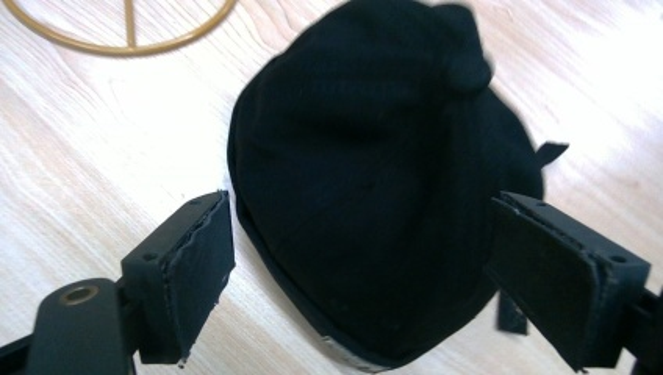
Prompt: Does point 584,316 lie beyond 5 centimetres of the camera?
Response: Yes.

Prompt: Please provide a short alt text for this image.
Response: A black fabric item lies between two dark gripper jaws on a light wood-grain surface.

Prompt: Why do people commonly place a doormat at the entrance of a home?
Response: A doormat allows people to wipe dirt and moisture from their shoes before entering.

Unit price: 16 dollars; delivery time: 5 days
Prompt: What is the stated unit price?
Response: 16 dollars

Prompt: Does point 593,353 lie beyond 10 centimetres of the camera?
Response: No.

Prompt: Find the distance between the cloth at 368,194 and the camera.
Response: Roughly 15.2 centimetres.

Prompt: Of point 340,267 and point 147,171, which has the smaller depth?
Response: Point 340,267.

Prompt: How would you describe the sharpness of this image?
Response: Somewhat soft and slightly blurry

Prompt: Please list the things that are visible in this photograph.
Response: Black fabric item, gripper jaws, tan ring-shaped frame, wood-grain surface

